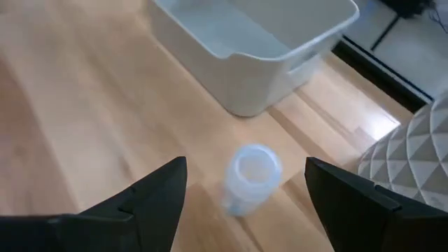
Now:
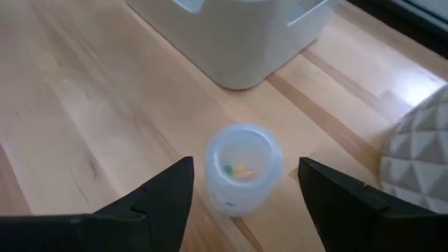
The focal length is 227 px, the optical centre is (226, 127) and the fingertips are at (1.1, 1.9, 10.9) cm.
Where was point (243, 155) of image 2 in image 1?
[252, 166]
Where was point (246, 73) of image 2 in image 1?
[252, 105]
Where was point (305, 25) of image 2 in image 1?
[300, 72]
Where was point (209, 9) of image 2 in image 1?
[232, 59]
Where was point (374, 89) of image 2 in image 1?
[348, 125]
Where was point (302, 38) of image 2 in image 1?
[297, 80]
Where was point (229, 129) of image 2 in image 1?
[246, 147]
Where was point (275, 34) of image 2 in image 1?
[278, 80]
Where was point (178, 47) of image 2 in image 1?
[197, 78]
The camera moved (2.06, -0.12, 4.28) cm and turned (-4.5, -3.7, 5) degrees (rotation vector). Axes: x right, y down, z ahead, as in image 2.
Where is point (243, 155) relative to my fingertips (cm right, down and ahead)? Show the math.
Match in image 1: (252, 166)
Lens distortion: small
With the camera's turn undone = (252, 166) rotated by (4.5, 3.7, -5) degrees = (269, 145)
Disparity in x = 269 - 243 = 26 px
Pixels from centre = 269 - 226 = 43 px
Depth = (focal length * move right - pixels from centre * move ahead) / disparity = (227 * 2.06 - 43 * 4.28) / 26 = (467.62 - 184.04) / 26 = 283.58 / 26 = 10.9 cm
Right of the camera = (x - centre x) * depth / focal length = (243 - 226) * 10.9 / 227 = 0.8 cm
Down from the camera = (y - centre y) * depth / focal length = (155 - 127) * 10.9 / 227 = 1.3 cm
Offset = (right, down, depth) - fingertips = (0.8, 1.3, 10.9) - (1.1, 1.9, 10.9) = (-0.3, -0.6, 0.0) cm
Between the fingers? yes
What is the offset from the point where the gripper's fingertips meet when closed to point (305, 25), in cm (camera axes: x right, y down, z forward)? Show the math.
Match in image 1: (300, 72)
Lens distortion: small
With the camera's turn undone = (300, 72) rotated by (4.5, 3.7, -5) degrees = (312, 44)
Disparity in y = 44 - 25 = 19 px
Pixels from centre = 44 - 127 = -83 px
Depth = (focal length * move down - pixels from centre * move ahead) / disparity = (227 * (-0.12) - (-83) * 4.28) / 19 = (-27.24 - (-355.24)) / 19 = 328 / 19 = 17.3 cm
Right of the camera = (x - centre x) * depth / focal length = (305 - 226) * 17.3 / 227 = 6.0 cm
Down from the camera = (y - centre y) * depth / focal length = (25 - 127) * 17.3 / 227 = -7.8 cm
Offset = (right, down, depth) - fingertips = (6.0, -7.8, 17.3) - (1.1, 1.9, 10.9) = (4.9, -9.7, 6.4) cm
Between the fingers? no
